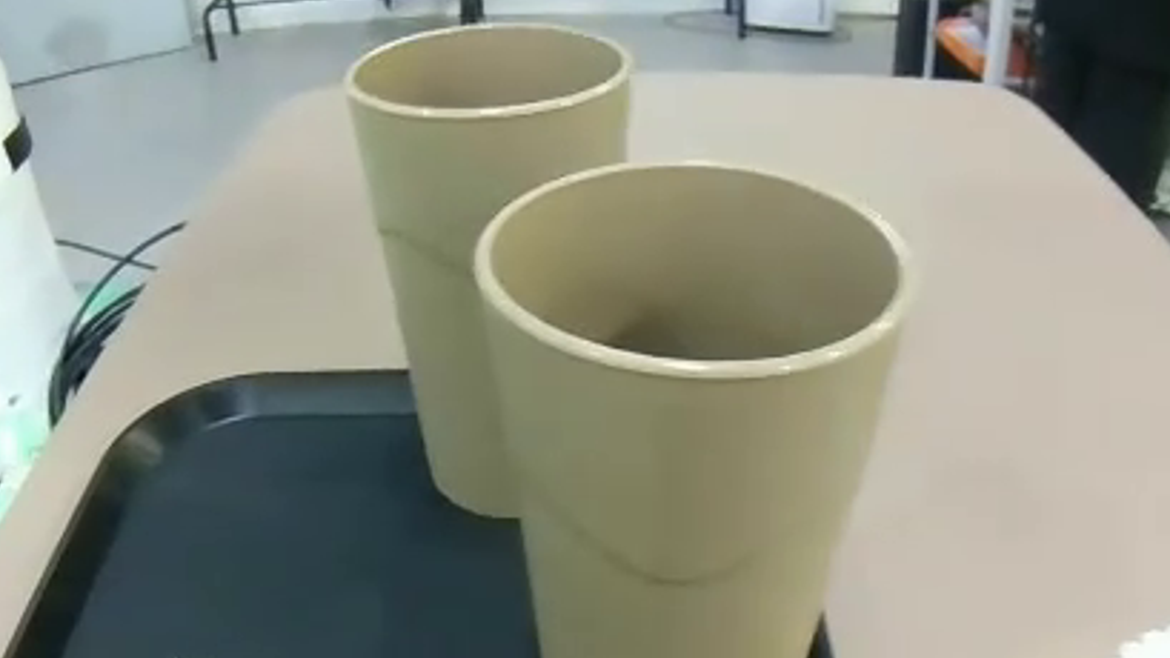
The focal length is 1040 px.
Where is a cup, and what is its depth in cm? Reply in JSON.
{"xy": [693, 318], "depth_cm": 24.7}
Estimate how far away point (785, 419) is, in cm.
17.0
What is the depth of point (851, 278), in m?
0.21
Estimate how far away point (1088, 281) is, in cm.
47.8
